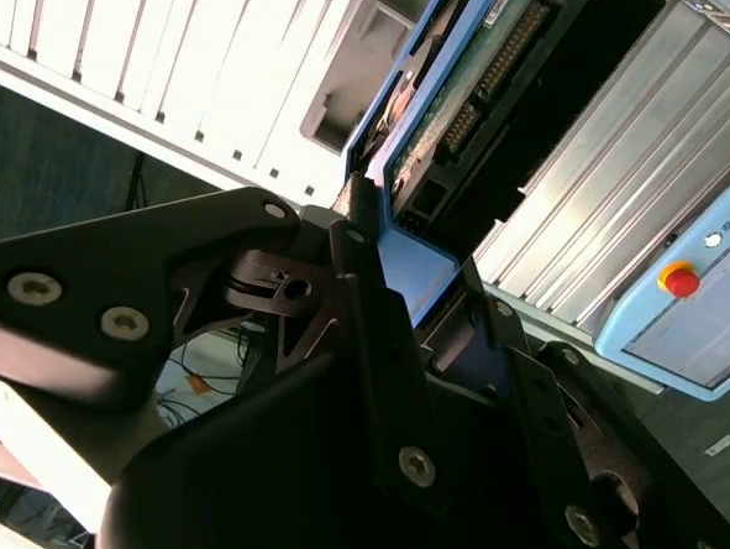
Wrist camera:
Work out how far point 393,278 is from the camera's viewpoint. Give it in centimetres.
14.4 centimeters
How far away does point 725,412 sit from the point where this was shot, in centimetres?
184.6 centimeters
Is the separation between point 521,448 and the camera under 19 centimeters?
yep
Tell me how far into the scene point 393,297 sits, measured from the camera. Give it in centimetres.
10.0 centimeters
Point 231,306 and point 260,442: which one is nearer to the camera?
point 260,442
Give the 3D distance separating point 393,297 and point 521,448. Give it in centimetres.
3.7 centimeters
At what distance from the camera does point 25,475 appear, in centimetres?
8.4 centimeters
